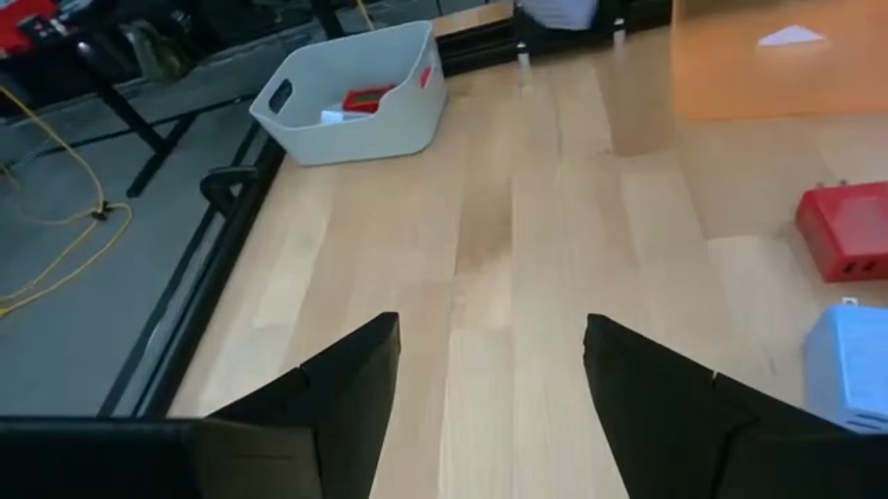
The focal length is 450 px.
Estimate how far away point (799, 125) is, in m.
0.36
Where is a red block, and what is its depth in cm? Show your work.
Location: (842, 212)
Endpoints: (842, 186), (842, 280)
Size in pixels = 280 − 186 = 94 px
True size ≈ 6.1 cm
Depth = focal length × true size / size in pixels = 450 × 6.1 / 94 = 29.2 cm
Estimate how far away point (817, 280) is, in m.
0.28
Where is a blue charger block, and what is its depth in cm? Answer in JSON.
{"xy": [847, 341], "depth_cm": 21.3}
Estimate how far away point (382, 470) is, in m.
0.29
